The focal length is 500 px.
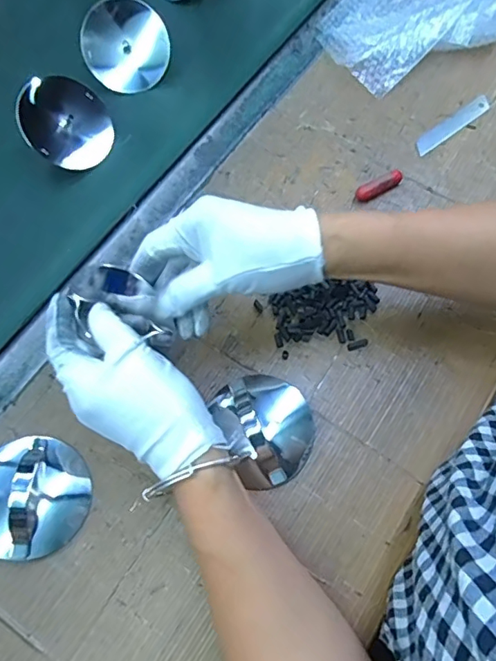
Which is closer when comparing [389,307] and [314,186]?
[389,307]

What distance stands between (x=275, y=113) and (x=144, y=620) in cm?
46.3

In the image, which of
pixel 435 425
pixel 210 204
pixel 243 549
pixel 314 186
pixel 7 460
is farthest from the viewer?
pixel 314 186

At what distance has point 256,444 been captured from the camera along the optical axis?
14.14 inches

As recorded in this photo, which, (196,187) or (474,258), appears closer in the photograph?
(474,258)

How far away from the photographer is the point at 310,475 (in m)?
0.38

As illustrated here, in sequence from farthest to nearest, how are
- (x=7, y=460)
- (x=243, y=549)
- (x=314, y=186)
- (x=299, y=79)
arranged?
(x=299, y=79) → (x=314, y=186) → (x=7, y=460) → (x=243, y=549)

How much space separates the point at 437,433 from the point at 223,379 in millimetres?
173

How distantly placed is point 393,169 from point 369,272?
0.596 feet

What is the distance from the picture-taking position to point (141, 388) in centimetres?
31.4

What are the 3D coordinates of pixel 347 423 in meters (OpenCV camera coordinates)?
(0.078, 0.073, 0.397)

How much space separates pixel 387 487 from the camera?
0.38m

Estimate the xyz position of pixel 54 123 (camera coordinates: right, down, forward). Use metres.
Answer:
(-0.179, -0.192, 0.468)

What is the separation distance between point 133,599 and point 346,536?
156 mm

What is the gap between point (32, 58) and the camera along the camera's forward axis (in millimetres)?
544

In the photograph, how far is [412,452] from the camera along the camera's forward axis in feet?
1.27

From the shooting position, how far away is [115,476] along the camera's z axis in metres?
0.38

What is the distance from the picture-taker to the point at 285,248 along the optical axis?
328mm

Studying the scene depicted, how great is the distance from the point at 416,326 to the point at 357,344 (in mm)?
55

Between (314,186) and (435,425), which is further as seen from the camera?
(314,186)

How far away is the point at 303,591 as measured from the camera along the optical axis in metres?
0.31

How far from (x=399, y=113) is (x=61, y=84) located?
331mm

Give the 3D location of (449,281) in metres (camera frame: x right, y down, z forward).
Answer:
(0.139, -0.034, 0.347)
